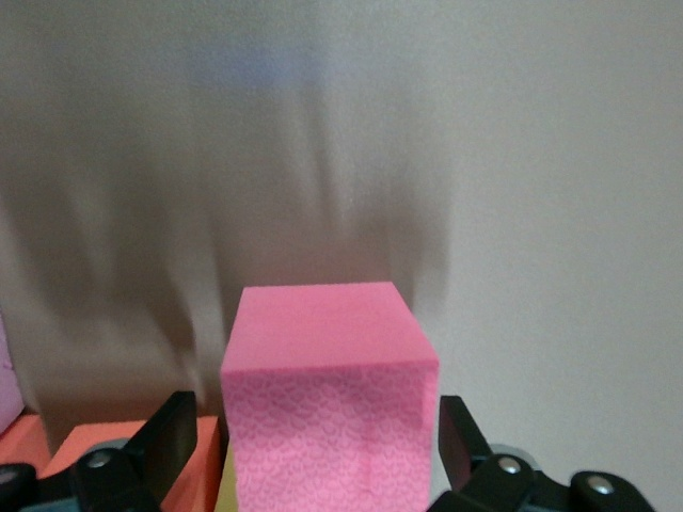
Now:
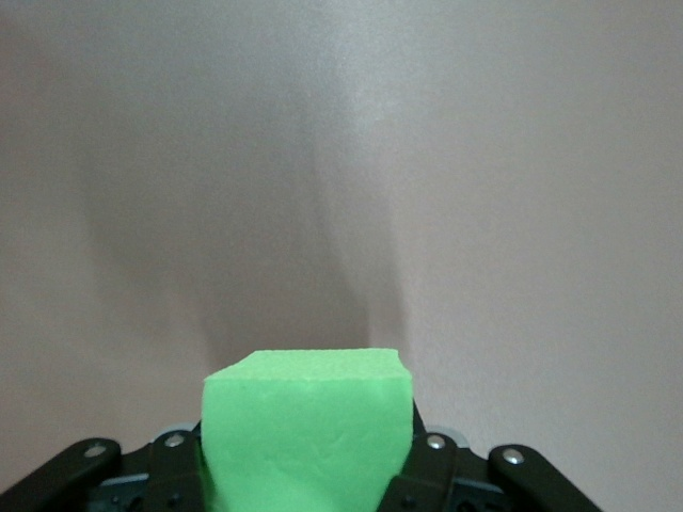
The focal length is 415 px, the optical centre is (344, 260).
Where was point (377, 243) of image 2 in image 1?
out of view
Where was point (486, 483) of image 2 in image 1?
on the gripper
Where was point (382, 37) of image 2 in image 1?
out of view
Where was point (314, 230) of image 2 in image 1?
out of view
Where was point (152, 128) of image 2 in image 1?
out of view
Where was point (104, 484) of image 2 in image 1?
on the gripper
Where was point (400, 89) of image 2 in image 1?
out of view
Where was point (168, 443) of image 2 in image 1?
on the gripper
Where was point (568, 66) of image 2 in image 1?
out of view
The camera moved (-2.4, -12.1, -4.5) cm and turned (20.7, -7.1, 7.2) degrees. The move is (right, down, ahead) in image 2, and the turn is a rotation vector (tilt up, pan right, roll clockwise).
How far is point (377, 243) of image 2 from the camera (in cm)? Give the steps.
Match in image 1: out of view, so can't triangulate
Estimated depth: about 20.4 cm
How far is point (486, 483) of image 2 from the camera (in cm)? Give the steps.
Match in image 1: it moves with the camera, so can't triangulate
Estimated depth: about 10.4 cm
